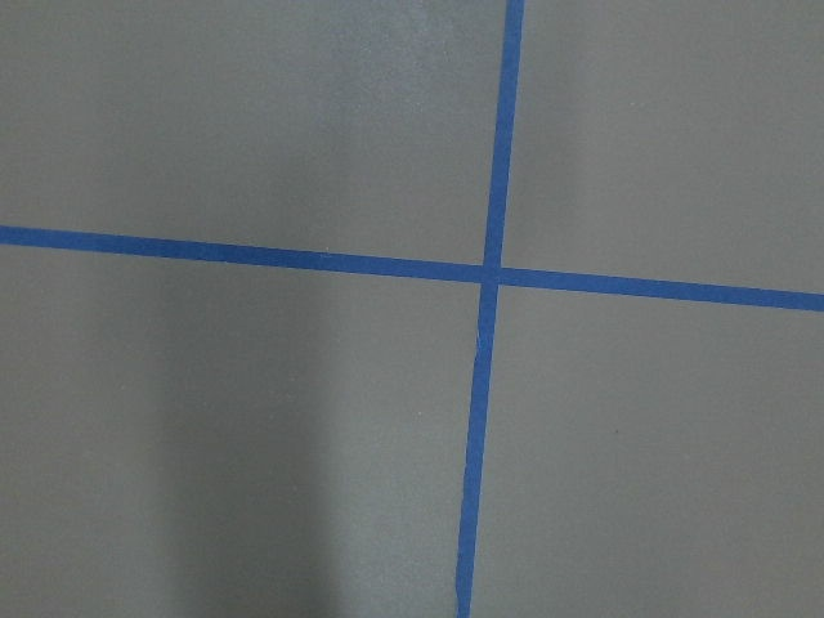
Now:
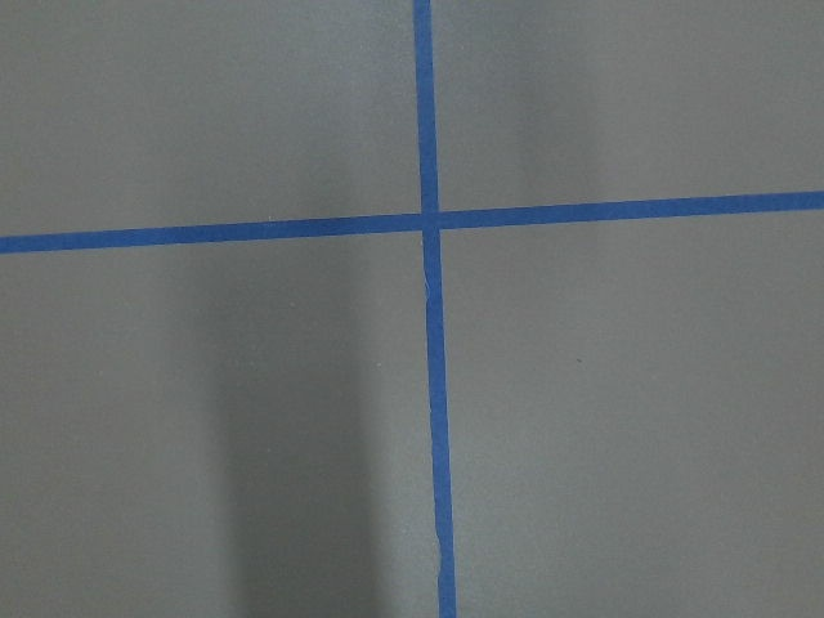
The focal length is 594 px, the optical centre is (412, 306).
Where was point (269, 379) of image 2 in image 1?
[305, 415]
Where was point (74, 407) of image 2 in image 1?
[90, 421]
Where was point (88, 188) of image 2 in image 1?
[137, 192]
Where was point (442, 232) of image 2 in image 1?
[501, 288]
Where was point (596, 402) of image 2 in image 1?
[628, 474]
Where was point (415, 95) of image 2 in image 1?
[492, 148]
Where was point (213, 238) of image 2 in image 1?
[265, 263]
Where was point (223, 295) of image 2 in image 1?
[268, 323]
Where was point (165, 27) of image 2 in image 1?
[243, 37]
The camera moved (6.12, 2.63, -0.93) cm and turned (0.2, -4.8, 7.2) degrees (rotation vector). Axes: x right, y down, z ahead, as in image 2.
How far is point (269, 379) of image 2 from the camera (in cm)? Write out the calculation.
Match in image 1: (305, 415)
Lens distortion: small
Corrected for the turn = (305, 415) rotated by (-0.2, 4.8, -7.2) degrees = (370, 425)
Shift in x = 370 - 269 = 101 px
Pixels from centre = 370 - 412 = -42 px
Depth = (focal length * move right - pixels from centre * move ahead) / shift = (594 * 6.12 - (-42) * (-0.93)) / 101 = (3635.28 - 39.06) / 101 = 3596.22 / 101 = 35.6 cm
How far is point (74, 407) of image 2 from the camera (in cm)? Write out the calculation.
Match in image 1: (90, 421)
Lens distortion: small
Corrected for the turn = (90, 421) rotated by (-0.2, 4.8, -7.2) degrees = (168, 454)
Shift in x = 168 - 74 = 94 px
Pixels from centre = 168 - 412 = -244 px
Depth = (focal length * move right - pixels from centre * move ahead) / shift = (594 * 6.12 - (-244) * (-0.93)) / 94 = (3635.28 - 226.92) / 94 = 3408.36 / 94 = 36.3 cm
